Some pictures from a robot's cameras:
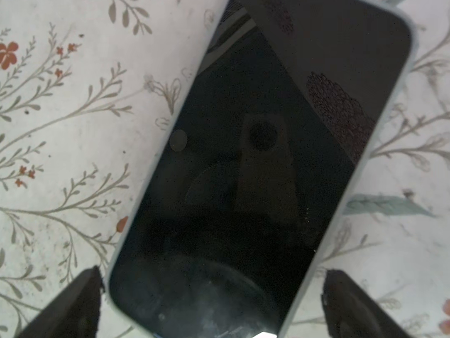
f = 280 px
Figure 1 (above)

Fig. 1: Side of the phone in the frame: right.
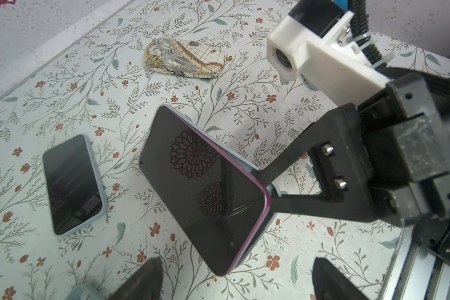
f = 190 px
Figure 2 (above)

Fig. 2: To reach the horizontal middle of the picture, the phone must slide right.
